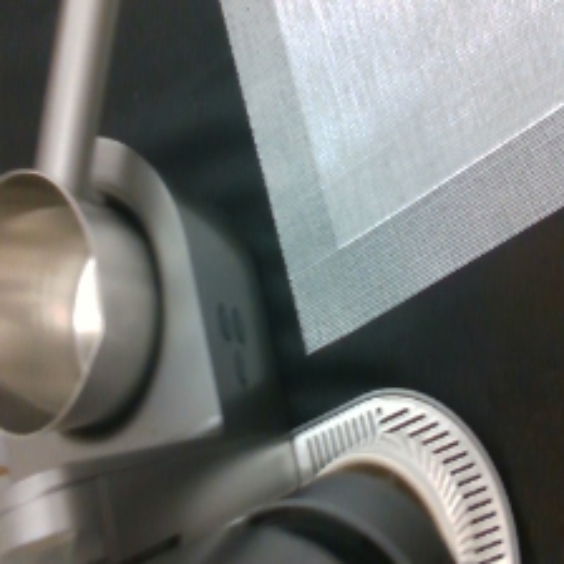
**Question:** Quick one: depth of point column 26, row 346?
**Answer:** About 0.373 m

**Question:** So how far is point column 227, row 404 from point column 527, row 112?
**Answer:** About 0.246 m

**Question:** For this image, determine the depth of point column 527, row 112.
**Answer:** About 0.427 m

